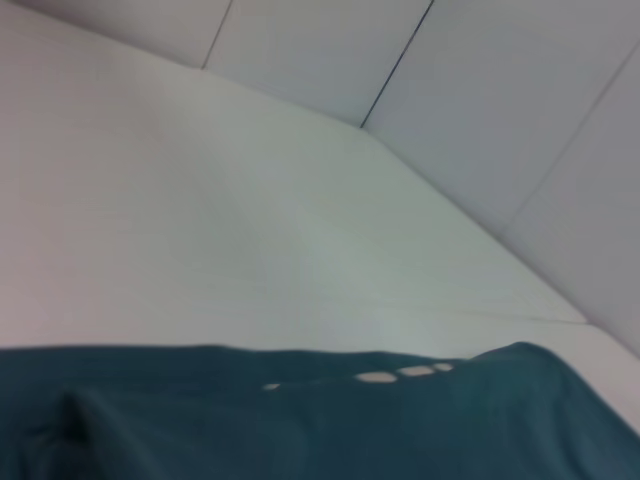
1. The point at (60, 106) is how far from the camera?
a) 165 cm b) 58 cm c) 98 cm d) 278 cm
b) 58 cm
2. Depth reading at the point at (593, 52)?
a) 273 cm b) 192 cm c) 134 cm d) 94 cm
d) 94 cm
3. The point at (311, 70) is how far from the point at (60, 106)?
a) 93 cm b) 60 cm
b) 60 cm
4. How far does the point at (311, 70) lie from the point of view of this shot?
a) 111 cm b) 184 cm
a) 111 cm
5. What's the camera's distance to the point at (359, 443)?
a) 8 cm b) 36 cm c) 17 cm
b) 36 cm
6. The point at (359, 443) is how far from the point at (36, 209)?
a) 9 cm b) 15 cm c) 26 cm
c) 26 cm
